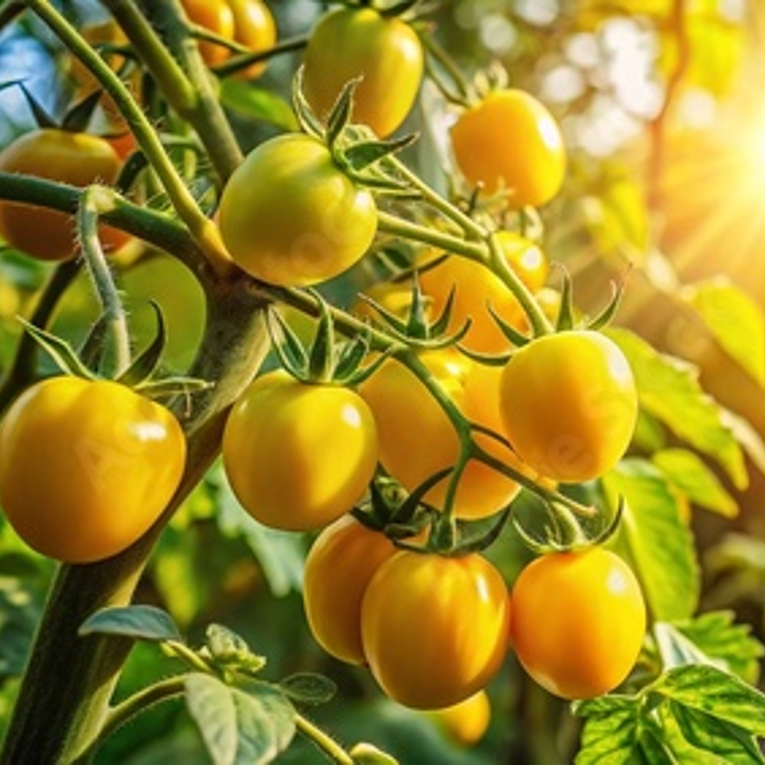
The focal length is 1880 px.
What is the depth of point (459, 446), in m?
0.333
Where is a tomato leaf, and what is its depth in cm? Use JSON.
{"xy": [733, 703], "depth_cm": 35.5}
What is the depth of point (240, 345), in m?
0.327
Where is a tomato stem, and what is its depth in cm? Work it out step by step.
Pixel: (104, 280)
Opposite edges: (88, 188), (118, 375)
Apparent size = √((118 − 88)² + (375 − 188)²) = 189 px
True size ≈ 3.1 cm
Depth = focal length × true size ÷ apparent size = 1880 × 3.1 ÷ 189 = 30.8 cm
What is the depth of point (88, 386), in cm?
30.4
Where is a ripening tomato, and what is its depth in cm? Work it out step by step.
Pixel: (85, 467)
Opposite edges: (1, 508), (177, 421)
Apparent size = √((177 − 1)² + (508 − 421)²) = 196 px
True size ≈ 3.2 cm
Depth = focal length × true size ÷ apparent size = 1880 × 3.2 ÷ 196 = 30.7 cm
